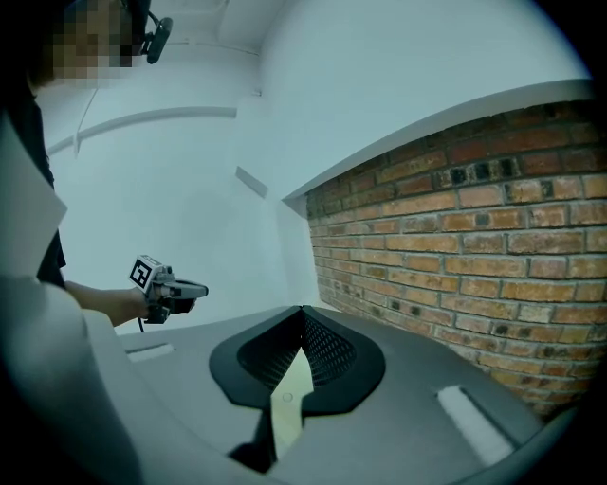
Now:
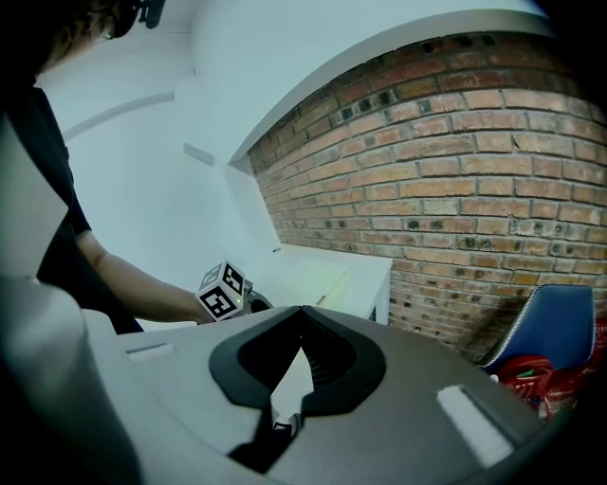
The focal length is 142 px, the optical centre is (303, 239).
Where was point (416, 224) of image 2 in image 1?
[505, 330]
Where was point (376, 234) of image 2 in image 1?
[455, 333]
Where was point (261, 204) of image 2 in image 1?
[308, 252]
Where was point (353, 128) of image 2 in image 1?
[463, 197]
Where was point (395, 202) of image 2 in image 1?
[491, 301]
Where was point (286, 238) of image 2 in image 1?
[330, 298]
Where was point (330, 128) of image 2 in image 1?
[431, 189]
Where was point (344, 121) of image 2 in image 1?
[453, 185]
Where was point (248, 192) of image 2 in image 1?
[298, 237]
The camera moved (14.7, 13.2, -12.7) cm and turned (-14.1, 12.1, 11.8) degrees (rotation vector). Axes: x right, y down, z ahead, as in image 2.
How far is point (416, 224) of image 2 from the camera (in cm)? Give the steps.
In image 1: (505, 330)
Lens distortion: too large to triangulate
Estimated depth ≈ 40.7 cm
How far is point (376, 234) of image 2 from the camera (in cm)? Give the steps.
In image 1: (455, 333)
Lens distortion: too large to triangulate
Estimated depth ≈ 53.6 cm
